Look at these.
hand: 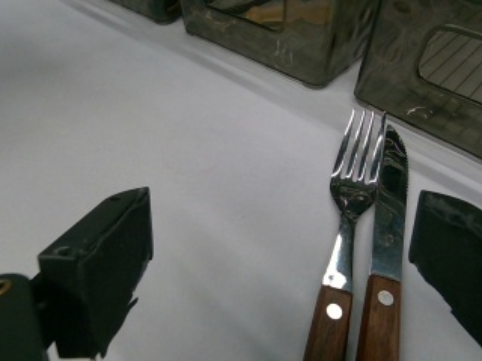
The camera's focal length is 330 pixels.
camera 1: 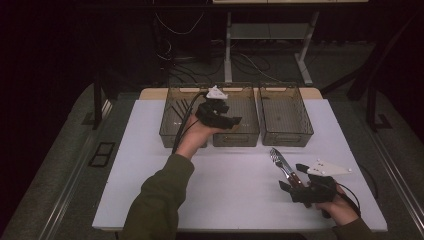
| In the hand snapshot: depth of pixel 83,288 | 6cm |
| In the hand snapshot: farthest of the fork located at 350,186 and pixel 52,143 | Pixel 52,143 |
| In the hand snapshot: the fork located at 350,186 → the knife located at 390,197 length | 2cm |
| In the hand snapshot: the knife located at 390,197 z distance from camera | 16cm |
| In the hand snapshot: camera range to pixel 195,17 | 28cm |
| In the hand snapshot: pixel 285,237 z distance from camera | 16cm |
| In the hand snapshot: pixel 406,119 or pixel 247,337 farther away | Pixel 406,119 |
